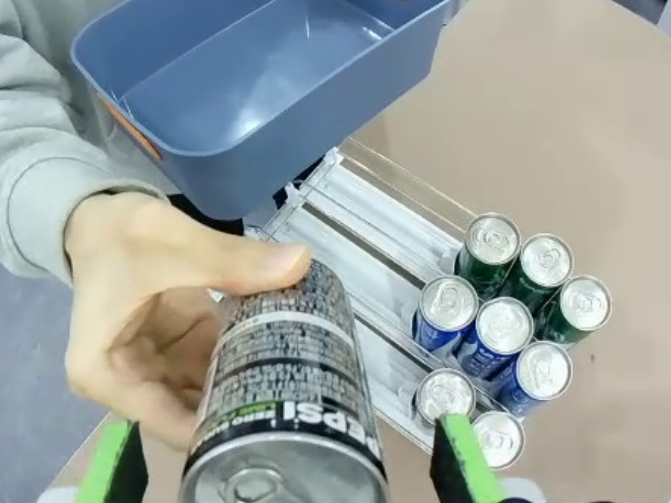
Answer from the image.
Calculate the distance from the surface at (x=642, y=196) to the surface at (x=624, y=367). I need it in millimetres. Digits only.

231

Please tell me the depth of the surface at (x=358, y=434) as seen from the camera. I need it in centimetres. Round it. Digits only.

12

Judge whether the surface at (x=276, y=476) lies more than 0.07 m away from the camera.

Yes

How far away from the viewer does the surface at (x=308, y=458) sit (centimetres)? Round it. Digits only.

11

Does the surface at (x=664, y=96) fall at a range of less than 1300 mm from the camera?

Yes

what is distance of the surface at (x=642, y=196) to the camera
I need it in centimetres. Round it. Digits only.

65

